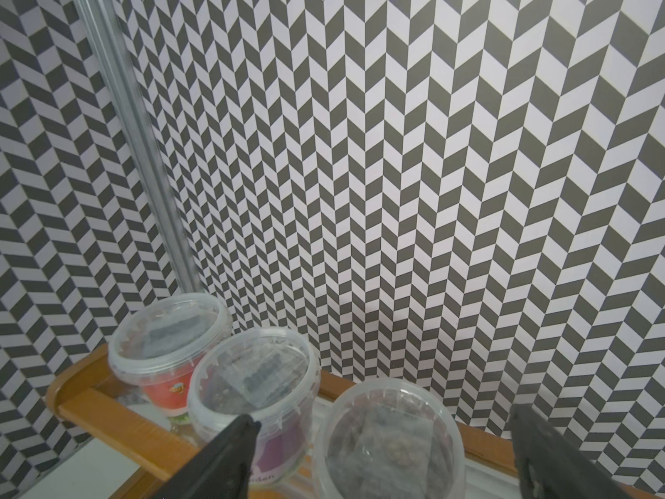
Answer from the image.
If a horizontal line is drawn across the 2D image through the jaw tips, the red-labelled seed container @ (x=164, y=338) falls above it.
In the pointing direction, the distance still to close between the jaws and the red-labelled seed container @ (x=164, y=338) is 7.9 cm.
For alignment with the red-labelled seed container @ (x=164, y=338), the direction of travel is left.
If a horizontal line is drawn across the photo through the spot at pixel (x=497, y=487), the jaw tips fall above it.
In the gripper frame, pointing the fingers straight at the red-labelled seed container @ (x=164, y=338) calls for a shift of 13.4 cm to the left and 3.9 cm down.
